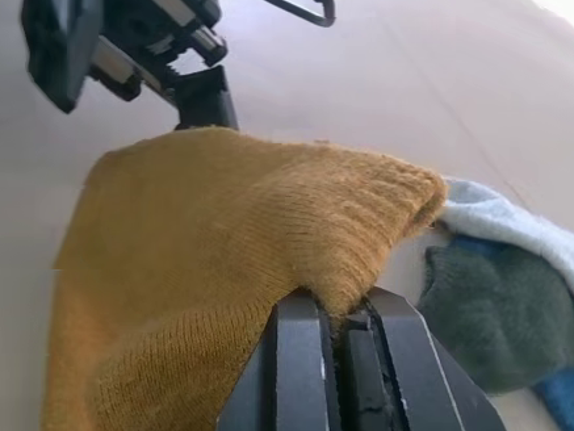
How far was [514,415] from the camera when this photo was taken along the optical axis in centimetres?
23.9

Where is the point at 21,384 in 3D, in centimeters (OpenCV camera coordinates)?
(-9.4, 6.0, 17.7)

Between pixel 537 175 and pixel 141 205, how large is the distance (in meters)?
0.361

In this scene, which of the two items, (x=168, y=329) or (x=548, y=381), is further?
(x=548, y=381)

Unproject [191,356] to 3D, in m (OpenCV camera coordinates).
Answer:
(-0.019, 0.028, 0.100)

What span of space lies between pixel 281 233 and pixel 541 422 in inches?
8.23

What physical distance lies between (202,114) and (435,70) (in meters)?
0.347

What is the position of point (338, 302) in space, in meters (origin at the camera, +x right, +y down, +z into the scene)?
(0.009, 0.015, 0.086)

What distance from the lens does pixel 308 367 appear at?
67mm

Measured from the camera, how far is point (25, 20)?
0.155 m

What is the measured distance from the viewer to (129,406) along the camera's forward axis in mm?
98

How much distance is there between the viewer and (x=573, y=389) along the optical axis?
0.250 m

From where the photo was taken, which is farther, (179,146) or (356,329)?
(179,146)

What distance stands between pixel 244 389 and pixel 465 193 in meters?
0.296

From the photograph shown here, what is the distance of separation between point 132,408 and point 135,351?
11mm

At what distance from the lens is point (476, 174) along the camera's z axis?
38.9cm

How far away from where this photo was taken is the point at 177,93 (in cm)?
23.0

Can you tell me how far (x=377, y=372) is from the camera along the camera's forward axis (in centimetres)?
6.8

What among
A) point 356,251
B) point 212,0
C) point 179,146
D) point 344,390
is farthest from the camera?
point 212,0

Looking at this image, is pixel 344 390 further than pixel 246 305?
No

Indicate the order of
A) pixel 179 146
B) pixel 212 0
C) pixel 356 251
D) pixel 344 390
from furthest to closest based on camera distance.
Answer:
pixel 212 0, pixel 179 146, pixel 356 251, pixel 344 390

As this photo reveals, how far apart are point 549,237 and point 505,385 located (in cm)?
11.3

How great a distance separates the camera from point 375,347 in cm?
7.3
